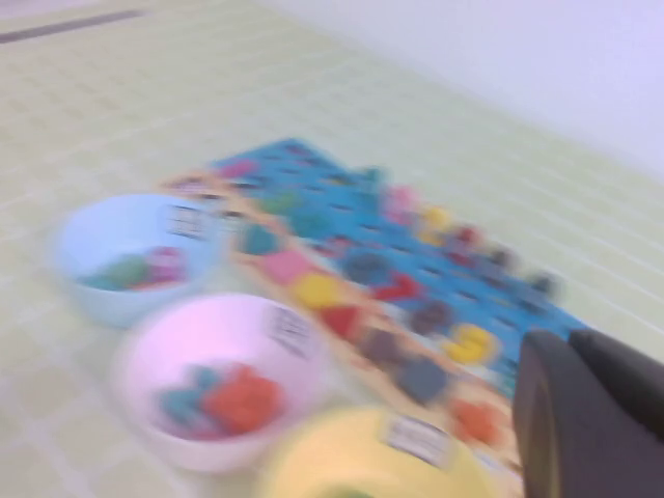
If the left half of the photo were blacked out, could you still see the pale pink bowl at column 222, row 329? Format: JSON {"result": "no"}
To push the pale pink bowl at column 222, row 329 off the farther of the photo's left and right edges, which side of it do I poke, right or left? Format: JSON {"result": "left"}
